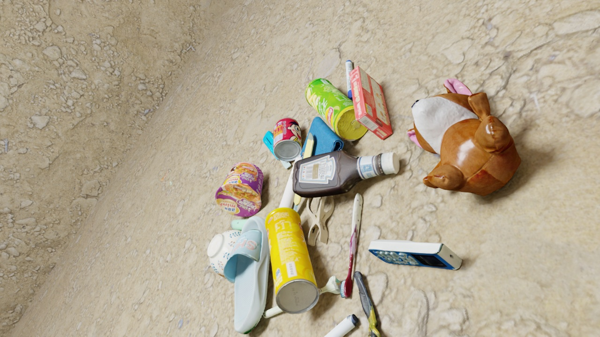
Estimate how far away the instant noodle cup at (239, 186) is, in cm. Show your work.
Edges: (243, 162), (243, 217)
Actual size across the line of sight: about 13.3 cm
Size in the image = 217 - 162 = 55 px
Focal length: about 430 px
Depth = focal length * actual size / size in the image = 430 * 13.3 / 55 = 104.0 cm
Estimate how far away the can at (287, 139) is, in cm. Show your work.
Edges: (287, 117), (288, 161)
Actual size across the line of sight: about 10.5 cm
Size in the image = sqrt((288 - 287)^2 + (161 - 117)^2) = 44 px
Depth = focal length * actual size / size in the image = 430 * 10.5 / 44 = 102.6 cm
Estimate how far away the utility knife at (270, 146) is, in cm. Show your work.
Edges: (265, 133), (287, 169)
Actual size across the line of sight: about 10.6 cm
Size in the image = sqrt((287 - 265)^2 + (169 - 133)^2) = 42 px
Depth = focal length * actual size / size in the image = 430 * 10.6 / 42 = 108.5 cm
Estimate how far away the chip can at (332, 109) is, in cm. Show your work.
Edges: (311, 81), (361, 137)
Actual size across the line of sight: about 16.1 cm
Size in the image = sqrt((361 - 311)^2 + (137 - 81)^2) = 75 px
Depth = focal length * actual size / size in the image = 430 * 16.1 / 75 = 92.3 cm
